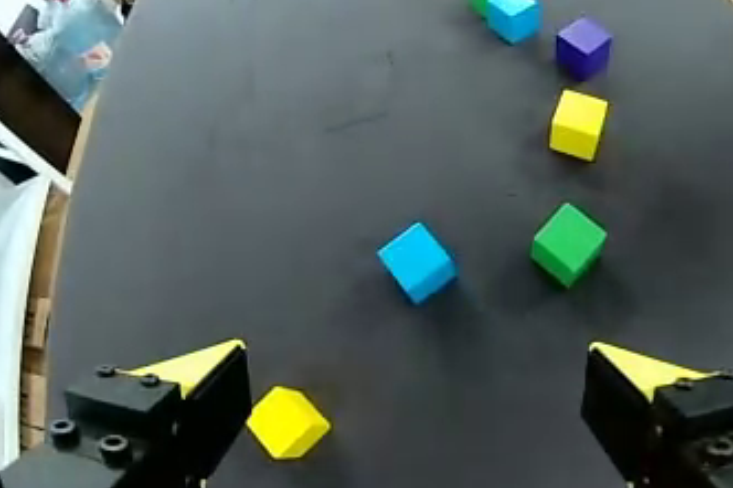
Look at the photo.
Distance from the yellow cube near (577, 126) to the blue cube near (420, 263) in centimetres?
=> roughly 12.8cm
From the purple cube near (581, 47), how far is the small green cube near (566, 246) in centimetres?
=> roughly 15.1cm
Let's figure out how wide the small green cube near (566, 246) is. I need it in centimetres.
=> roughly 3.8cm
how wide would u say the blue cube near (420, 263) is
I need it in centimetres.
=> roughly 3.2cm
